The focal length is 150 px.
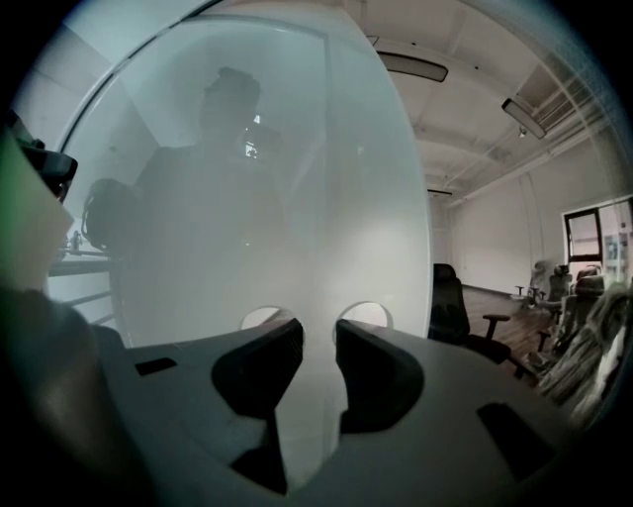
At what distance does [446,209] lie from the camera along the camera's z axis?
385.5 centimetres

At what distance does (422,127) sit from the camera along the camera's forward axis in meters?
2.15

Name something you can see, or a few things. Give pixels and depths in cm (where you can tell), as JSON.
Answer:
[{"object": "frosted pane", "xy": [247, 199]}, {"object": "brown wooden floor", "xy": [504, 302]}, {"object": "black office chair", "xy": [450, 308], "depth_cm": 108.0}]

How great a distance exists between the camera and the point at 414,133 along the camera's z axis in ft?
7.32

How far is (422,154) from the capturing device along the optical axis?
108.56 inches

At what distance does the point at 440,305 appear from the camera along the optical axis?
1128mm

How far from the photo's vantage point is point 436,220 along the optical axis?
157.63 inches

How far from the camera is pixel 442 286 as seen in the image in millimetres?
1199

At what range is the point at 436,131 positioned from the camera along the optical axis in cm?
207.4
